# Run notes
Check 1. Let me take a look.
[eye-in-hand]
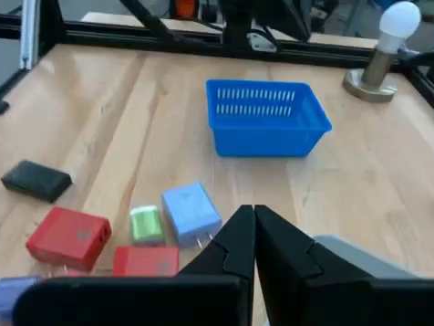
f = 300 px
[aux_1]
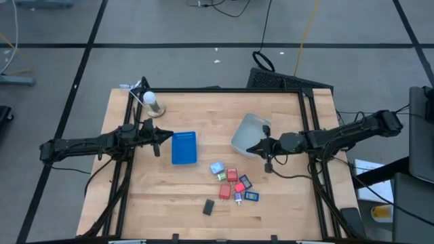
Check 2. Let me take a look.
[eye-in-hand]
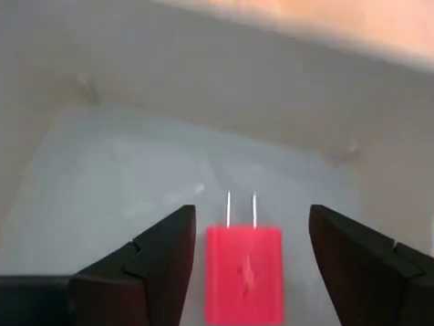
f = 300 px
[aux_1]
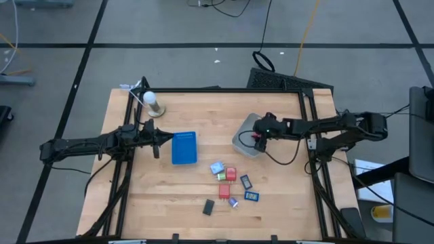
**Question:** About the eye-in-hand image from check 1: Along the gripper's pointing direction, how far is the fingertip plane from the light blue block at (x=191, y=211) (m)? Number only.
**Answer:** 0.160

